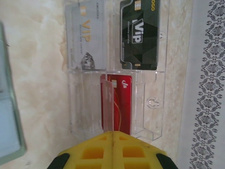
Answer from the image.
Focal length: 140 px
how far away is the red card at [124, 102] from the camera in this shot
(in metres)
Roughly 0.187m.

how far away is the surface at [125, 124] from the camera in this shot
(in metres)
Roughly 0.192m.

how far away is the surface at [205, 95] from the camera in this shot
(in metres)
Roughly 0.474m.

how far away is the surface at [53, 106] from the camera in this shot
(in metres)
Roughly 0.194m.

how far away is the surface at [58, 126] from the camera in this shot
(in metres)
Roughly 0.203m.

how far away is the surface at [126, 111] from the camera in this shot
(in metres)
Roughly 0.188m.

